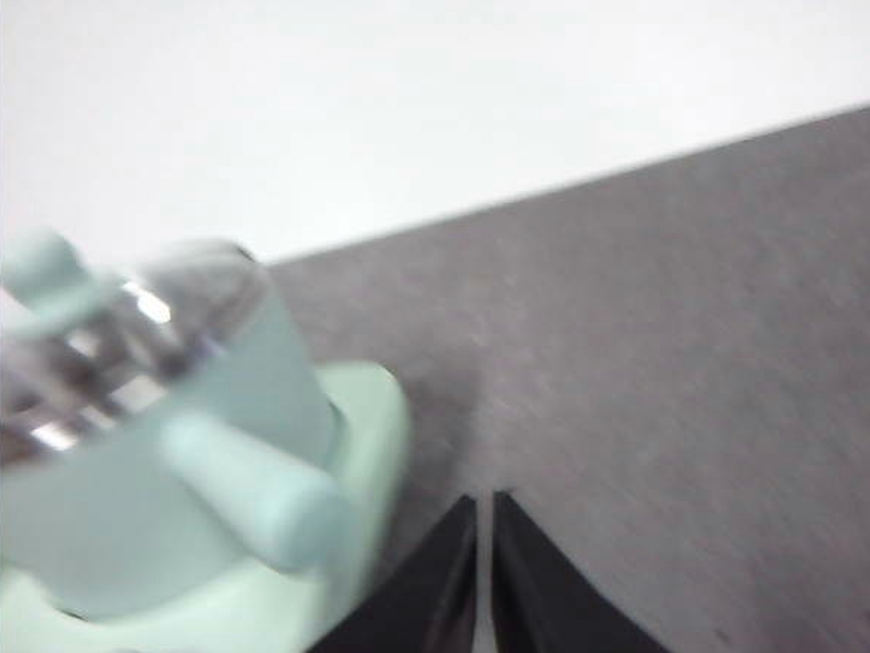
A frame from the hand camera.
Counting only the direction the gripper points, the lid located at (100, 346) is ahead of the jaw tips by 0.145m.
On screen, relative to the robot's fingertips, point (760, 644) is lower.
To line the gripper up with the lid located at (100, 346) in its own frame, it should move 0.150m left and 0.020m down.
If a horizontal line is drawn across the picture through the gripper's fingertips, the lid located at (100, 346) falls above it.
